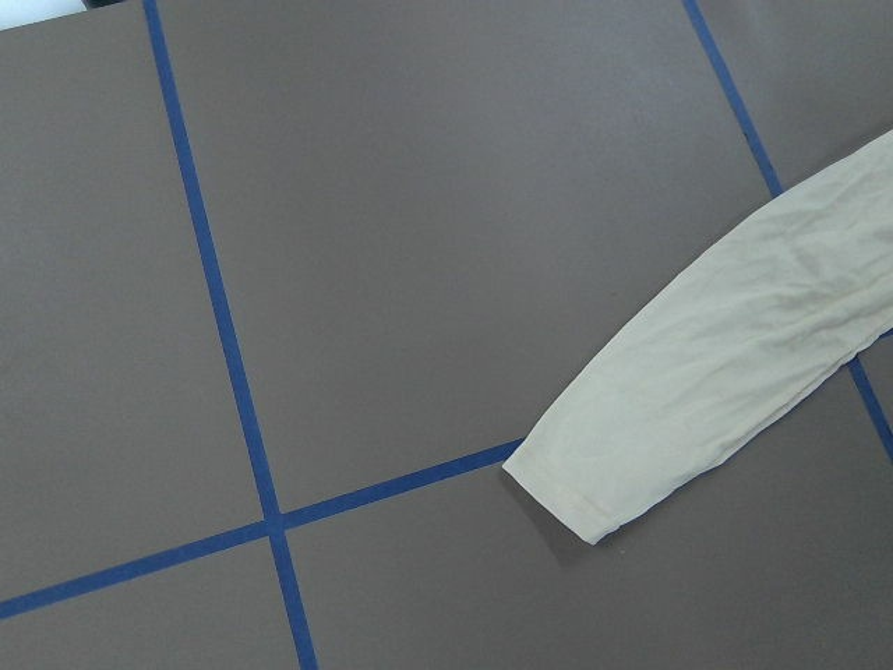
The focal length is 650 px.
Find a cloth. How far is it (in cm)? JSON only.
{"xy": [789, 296], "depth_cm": 44.7}
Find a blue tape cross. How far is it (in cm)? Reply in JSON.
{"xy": [699, 21], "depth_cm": 50.2}
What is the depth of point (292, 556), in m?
0.39
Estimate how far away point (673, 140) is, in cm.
47.5
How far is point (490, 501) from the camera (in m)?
0.41
